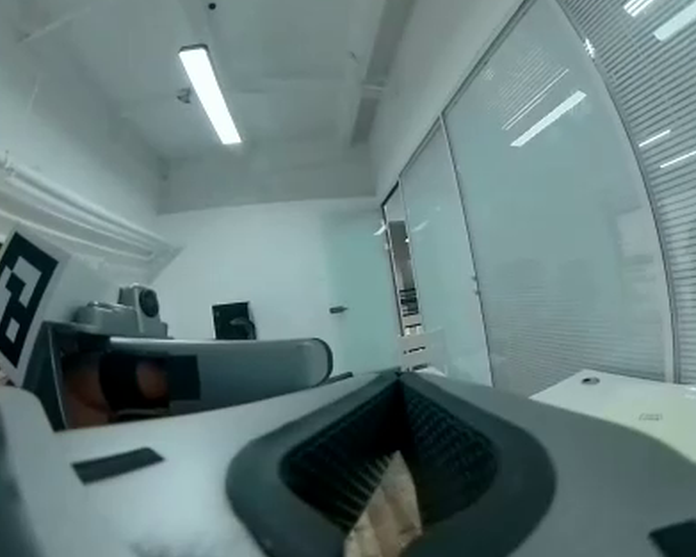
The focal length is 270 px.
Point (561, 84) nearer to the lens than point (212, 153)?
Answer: yes
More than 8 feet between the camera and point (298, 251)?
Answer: yes
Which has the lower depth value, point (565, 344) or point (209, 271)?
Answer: point (565, 344)
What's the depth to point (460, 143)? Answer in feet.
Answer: 4.7 feet
